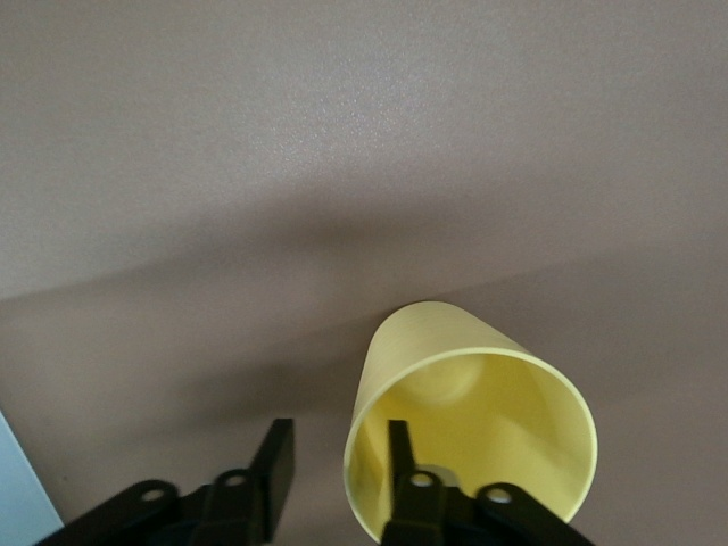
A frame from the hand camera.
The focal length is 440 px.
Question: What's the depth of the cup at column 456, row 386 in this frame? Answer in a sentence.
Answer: The distance from the camera to the cup at column 456, row 386 is 20.9 cm.

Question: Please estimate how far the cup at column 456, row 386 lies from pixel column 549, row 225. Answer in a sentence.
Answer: The 3D distance between the cup at column 456, row 386 and pixel column 549, row 225 comes to 8.5 cm.

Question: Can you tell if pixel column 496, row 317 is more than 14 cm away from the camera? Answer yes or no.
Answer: yes

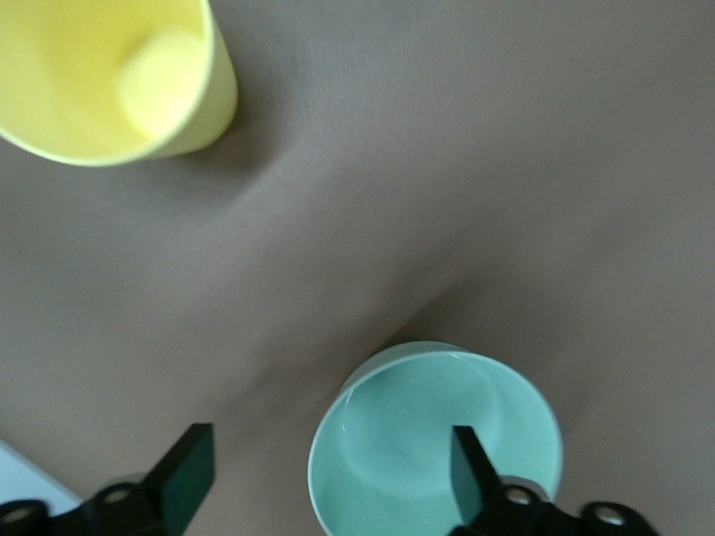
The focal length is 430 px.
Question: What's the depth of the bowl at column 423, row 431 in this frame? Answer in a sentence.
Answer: The distance from the camera to the bowl at column 423, row 431 is 23.4 cm.

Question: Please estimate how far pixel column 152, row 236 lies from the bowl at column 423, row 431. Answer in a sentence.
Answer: The 3D distance between pixel column 152, row 236 and the bowl at column 423, row 431 comes to 17.2 cm.

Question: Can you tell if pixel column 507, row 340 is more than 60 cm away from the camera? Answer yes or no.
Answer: no

